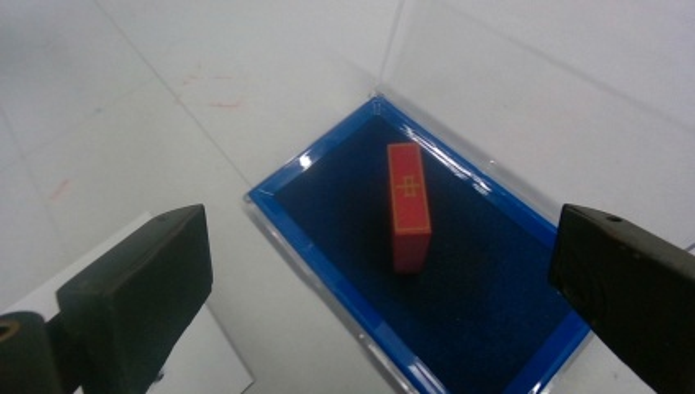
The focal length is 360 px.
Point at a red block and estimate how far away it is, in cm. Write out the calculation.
Location: (407, 204)
Endpoints: (389, 209), (428, 206)
Size in the image = sqrt((428 - 389)^2 + (209 - 206)^2) = 39 px
Actual size: about 1.1 cm
Depth = focal length * actual size / size in the image = 360 * 1.1 / 39 = 10.2 cm
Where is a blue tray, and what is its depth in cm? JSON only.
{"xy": [328, 155], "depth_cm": 16.8}
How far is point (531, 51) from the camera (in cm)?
20.6
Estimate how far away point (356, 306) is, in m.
0.13
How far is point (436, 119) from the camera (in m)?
0.19
